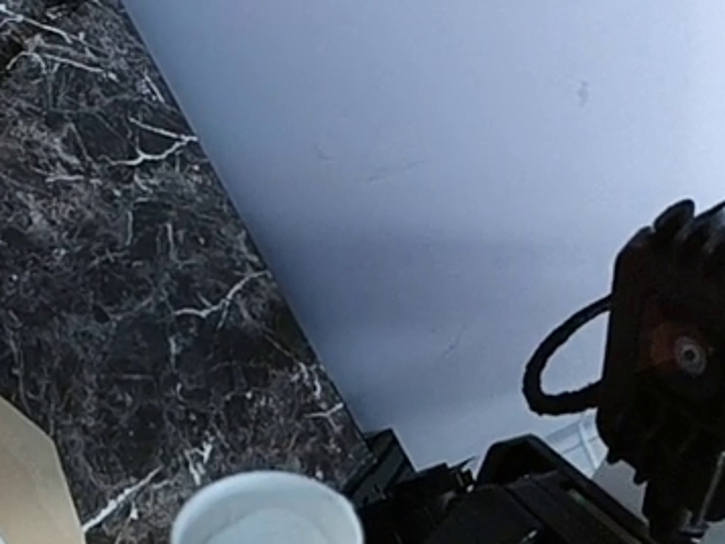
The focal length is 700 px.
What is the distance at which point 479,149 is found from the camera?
2.493 feet

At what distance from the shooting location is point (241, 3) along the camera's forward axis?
0.823 meters

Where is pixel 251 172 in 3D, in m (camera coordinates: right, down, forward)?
(-0.137, -0.123, 0.851)

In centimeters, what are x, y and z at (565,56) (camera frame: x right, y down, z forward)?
(22.5, -22.8, 71.4)

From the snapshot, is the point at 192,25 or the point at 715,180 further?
the point at 192,25

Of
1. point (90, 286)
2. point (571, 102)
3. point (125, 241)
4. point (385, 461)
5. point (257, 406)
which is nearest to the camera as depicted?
point (90, 286)

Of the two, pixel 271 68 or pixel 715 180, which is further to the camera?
pixel 271 68

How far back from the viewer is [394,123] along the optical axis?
30.95 inches

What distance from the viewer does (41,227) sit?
48.6cm

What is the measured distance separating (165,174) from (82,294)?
22.2 cm

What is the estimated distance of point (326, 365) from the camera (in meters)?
0.854

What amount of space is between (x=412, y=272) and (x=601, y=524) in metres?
0.654

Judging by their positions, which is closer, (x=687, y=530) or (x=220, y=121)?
(x=687, y=530)

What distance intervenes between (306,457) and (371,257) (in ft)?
0.862

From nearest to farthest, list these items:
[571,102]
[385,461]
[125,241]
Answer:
[125,241], [571,102], [385,461]

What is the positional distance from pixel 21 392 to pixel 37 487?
0.227ft

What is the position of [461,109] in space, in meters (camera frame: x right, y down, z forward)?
(0.112, -0.179, 0.760)

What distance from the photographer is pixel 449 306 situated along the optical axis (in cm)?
79.6

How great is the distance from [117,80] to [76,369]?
36.4cm

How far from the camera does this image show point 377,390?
0.838 m

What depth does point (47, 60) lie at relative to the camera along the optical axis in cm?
59.3

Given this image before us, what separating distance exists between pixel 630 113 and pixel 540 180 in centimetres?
12.3

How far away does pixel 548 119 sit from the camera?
0.732 meters
